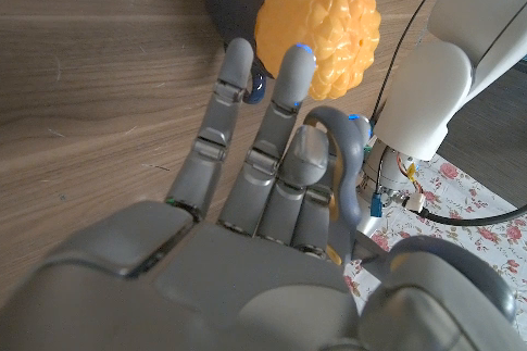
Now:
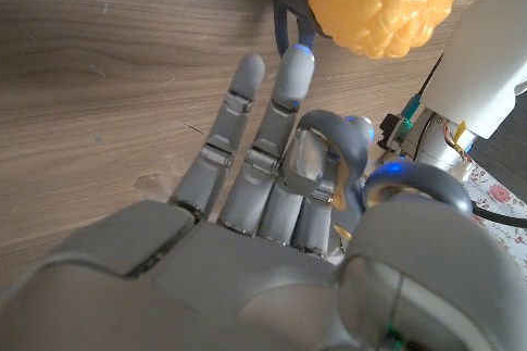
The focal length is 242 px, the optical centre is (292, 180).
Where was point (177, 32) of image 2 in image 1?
[134, 84]
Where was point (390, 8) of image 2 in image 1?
[325, 68]
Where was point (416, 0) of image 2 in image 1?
[345, 60]
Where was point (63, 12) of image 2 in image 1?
[15, 86]
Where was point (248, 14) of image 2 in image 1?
[201, 57]
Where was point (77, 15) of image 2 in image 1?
[30, 86]
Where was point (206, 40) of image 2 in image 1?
[164, 87]
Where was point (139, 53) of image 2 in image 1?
[98, 110]
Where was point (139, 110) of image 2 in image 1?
[103, 161]
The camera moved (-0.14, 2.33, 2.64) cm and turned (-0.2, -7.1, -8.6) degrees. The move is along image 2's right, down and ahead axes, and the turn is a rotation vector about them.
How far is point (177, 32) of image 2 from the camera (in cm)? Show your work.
In image 1: (134, 84)
Lens distortion: small, but non-square pixels can throw off triangulation
Depth by eye ≈ 24.6 cm
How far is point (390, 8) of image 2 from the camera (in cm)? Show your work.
In image 1: (325, 68)
Lens distortion: small, but non-square pixels can throw off triangulation
Depth by eye ≈ 13.8 cm
